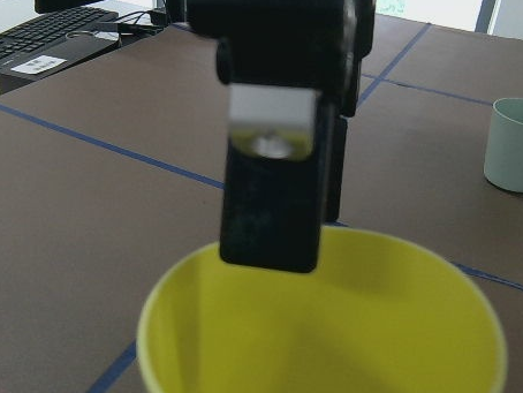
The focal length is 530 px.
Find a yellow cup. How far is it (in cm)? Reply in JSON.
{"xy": [383, 338], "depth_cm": 15.5}
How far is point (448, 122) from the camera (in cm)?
72.3
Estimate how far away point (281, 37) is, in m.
0.089
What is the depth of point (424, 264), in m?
0.150
